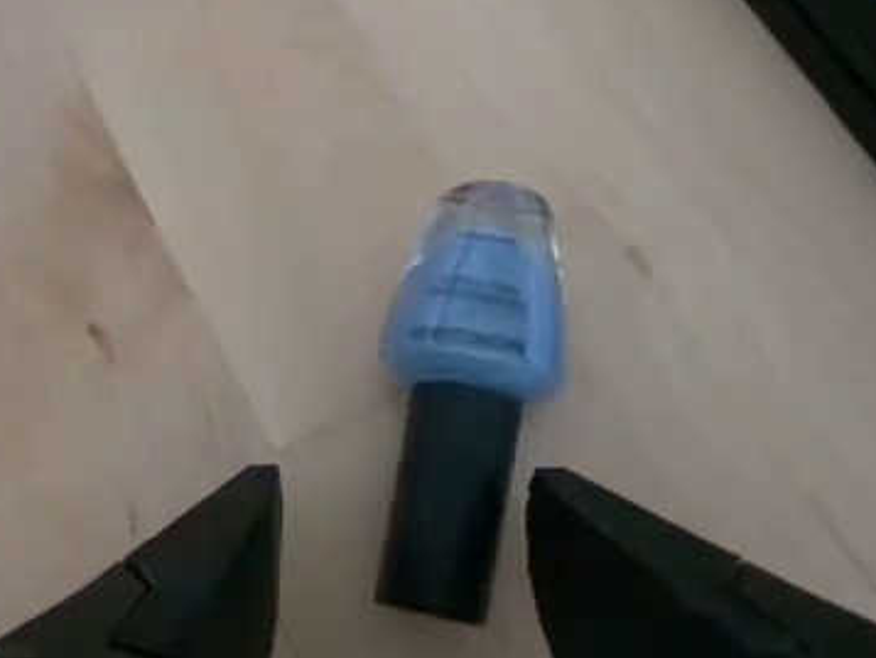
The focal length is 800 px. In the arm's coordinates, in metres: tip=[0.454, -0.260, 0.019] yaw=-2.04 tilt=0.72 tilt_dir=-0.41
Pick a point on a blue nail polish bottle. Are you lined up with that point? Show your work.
Blue nail polish bottle: pixel (467, 413)
Going straight down, the gripper lands at: (402, 492)
Gap right in the picture ≈ 0.008 m
Gap up in the picture ≈ 0.009 m
Picture right, in the arm's axes = (cos(yaw), sin(yaw)) = (cos(-2.04), sin(-2.04)) = (-0.452, -0.892)
Picture up, in the arm's axes = (-sin(yaw), cos(yaw)) = (0.892, -0.452)
Move = gap right · picture right + gap up · picture up = 0.008 · (-0.452, -0.892) + 0.009 · (0.892, -0.452) = (0.004, -0.011) m
Goal = tip + move = (0.454, -0.260) + (0.004, -0.011) = (0.458, -0.271) m
Length of the move = √(0.004² + (-0.011)²) = 0.012 m
Lined up (within 0.02 m)? 0.012 < 0.02, so yes
